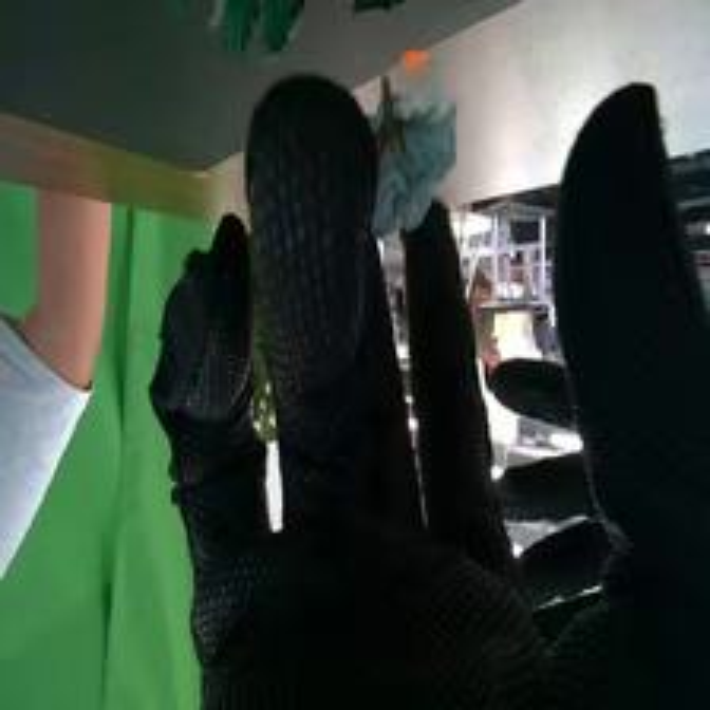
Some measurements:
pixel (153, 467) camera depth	49.5 in
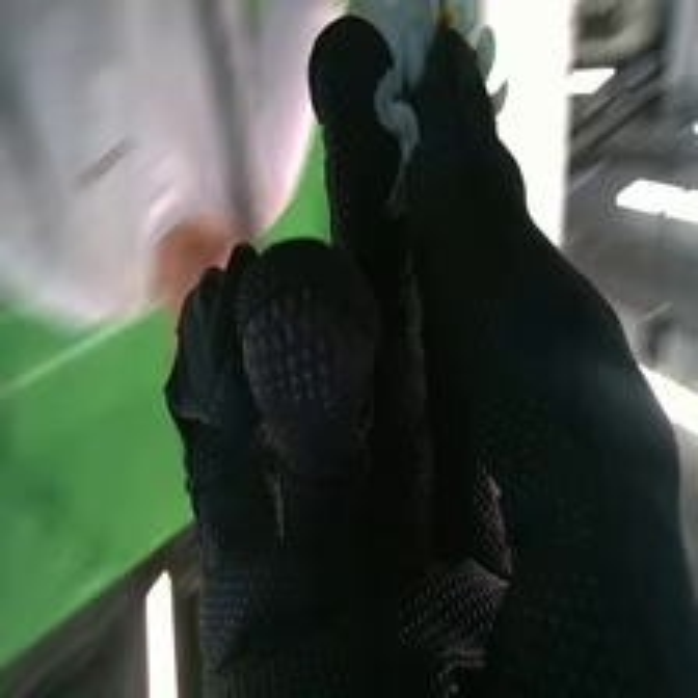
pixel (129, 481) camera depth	43.0 in
